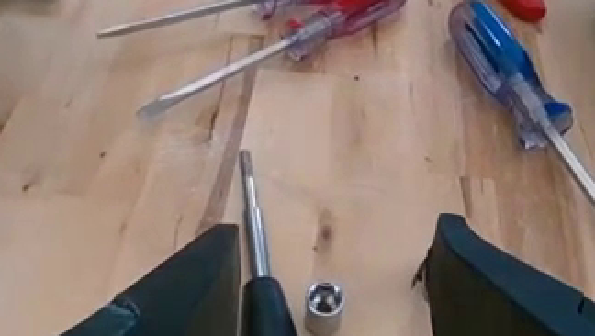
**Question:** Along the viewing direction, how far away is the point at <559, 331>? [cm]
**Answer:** 6.8

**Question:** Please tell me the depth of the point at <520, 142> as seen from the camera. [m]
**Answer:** 0.328

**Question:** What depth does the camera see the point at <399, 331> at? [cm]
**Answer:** 25.8

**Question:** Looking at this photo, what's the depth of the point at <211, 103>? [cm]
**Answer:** 33.9

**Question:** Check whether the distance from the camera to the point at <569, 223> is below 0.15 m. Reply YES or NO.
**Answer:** NO

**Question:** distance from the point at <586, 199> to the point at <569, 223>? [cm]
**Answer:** 1.4

